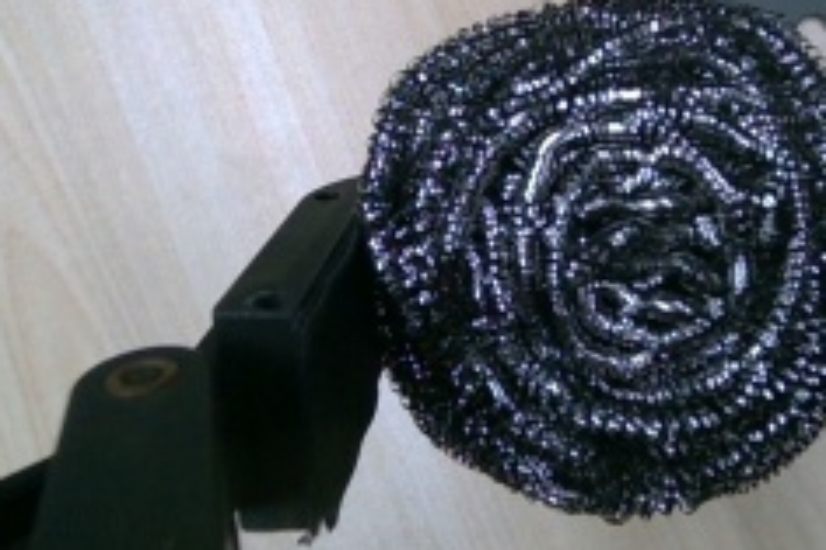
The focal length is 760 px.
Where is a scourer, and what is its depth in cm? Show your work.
Position in the image: (621, 204)
Endpoints: (587, 0), (668, 509)
Size in the image = √((668 - 587)² + (509 - 0)²) = 515 px
Physical size ≈ 4.6 cm
Depth = focal length × physical size / size in the image = 760 × 4.6 / 515 = 6.8 cm
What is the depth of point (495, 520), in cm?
18.0
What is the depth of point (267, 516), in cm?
6.8
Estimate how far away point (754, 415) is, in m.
0.065
